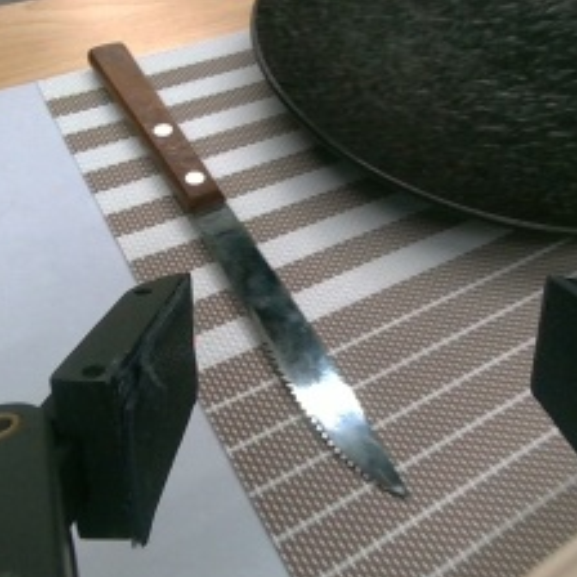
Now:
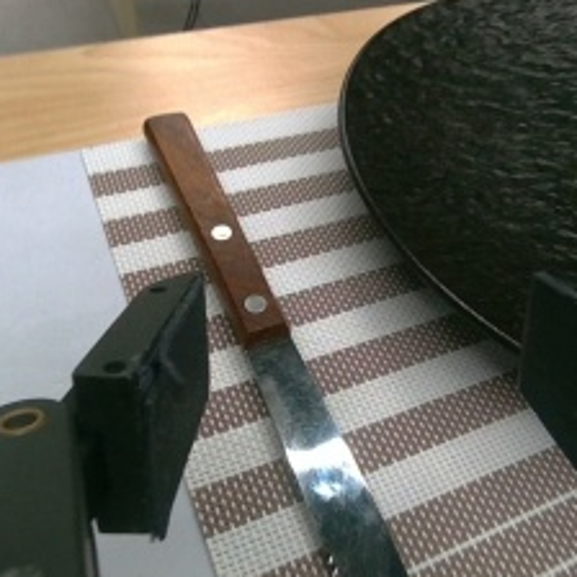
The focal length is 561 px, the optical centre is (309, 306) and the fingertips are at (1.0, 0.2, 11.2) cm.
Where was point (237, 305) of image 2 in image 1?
[180, 181]
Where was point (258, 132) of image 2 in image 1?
[188, 57]
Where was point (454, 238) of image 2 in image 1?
[352, 117]
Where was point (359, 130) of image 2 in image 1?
[269, 40]
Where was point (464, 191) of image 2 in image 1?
[362, 85]
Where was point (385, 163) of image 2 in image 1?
[292, 65]
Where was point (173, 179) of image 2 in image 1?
[119, 95]
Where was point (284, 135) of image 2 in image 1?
[210, 57]
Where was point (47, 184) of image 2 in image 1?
[11, 110]
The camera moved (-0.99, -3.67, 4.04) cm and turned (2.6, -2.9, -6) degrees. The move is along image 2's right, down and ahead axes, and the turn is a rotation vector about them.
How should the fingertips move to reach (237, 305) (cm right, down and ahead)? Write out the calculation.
In image 1: (180, 181)
Lens distortion: small
With the camera's turn undone = (180, 181) rotated by (-2.6, 2.9, 6) degrees = (223, 197)
Parallax in y = 197 - 305 = -108 px
Pixels from centre = 197 - 306 = -109 px
Depth = (focal length × move down - pixels from centre × move ahead) / parallax = (561 × (-3.67) - (-109) × 4.04) / (-108) = (-2058.87 - (-440.36)) / (-108) = -1618.51 / (-108) = 15.0 cm
Right of the camera = (x - centre x) × depth / focal length = (237 - 309) × 15.0 / 561 = -1.9 cm
Down from the camera = (y - centre y) × depth / focal length = (305 - 306) × 15.0 / 561 = 0.0 cm
Offset = (right, down, depth) - fingertips = (-1.9, 0.0, 15.0) - (1.0, 0.2, 11.2) = (-2.9, -0.2, 3.8) cm
Is that point where the fingertips would close? no
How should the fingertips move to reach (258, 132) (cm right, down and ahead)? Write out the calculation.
In image 1: (188, 57)
Lens distortion: small
With the camera's turn undone = (188, 57) rotated by (-2.6, 2.9, 6) degrees = (244, 79)
Parallax in y = 79 - 132 = -53 px
Pixels from centre = 79 - 306 = -227 px
Depth = (focal length × move down - pixels from centre × move ahead) / parallax = (561 × (-3.67) - (-227) × 4.04) / (-53) = (-2058.87 - (-917.08)) / (-53) = -1141.79 / (-53) = 21.5 cm
Right of the camera = (x - centre x) × depth / focal length = (258 - 309) × 21.5 / 561 = -2.0 cm
Down from the camera = (y - centre y) × depth / focal length = (132 - 306) × 21.5 / 561 = -6.7 cm
Offset = (right, down, depth) - fingertips = (-2.0, -6.7, 21.5) - (1.0, 0.2, 11.2) = (-3.0, -6.9, 10.3) cm
Is that point where the fingertips would close? no
